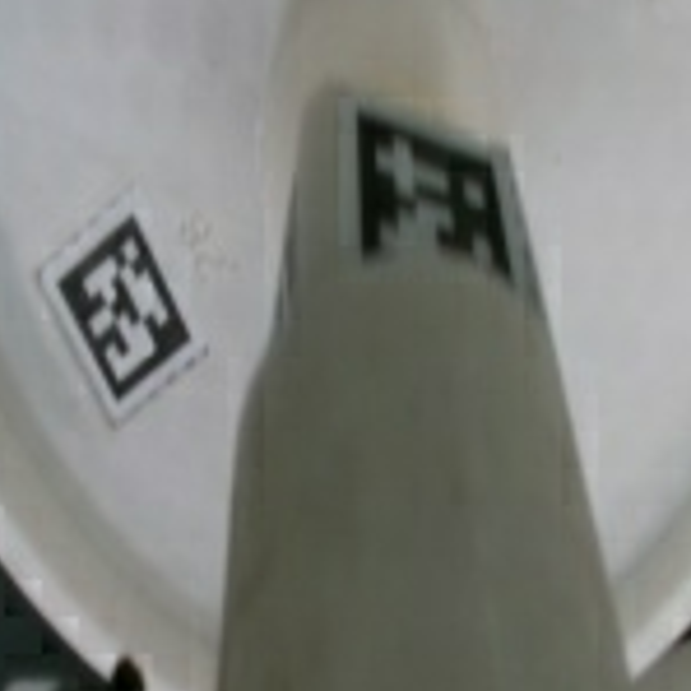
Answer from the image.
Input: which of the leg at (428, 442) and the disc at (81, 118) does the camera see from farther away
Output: the disc
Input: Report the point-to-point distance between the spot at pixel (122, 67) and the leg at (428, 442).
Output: approximately 10.2 cm
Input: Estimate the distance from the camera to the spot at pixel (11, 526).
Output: approximately 17.0 cm
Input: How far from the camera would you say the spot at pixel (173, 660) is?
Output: approximately 18.6 cm
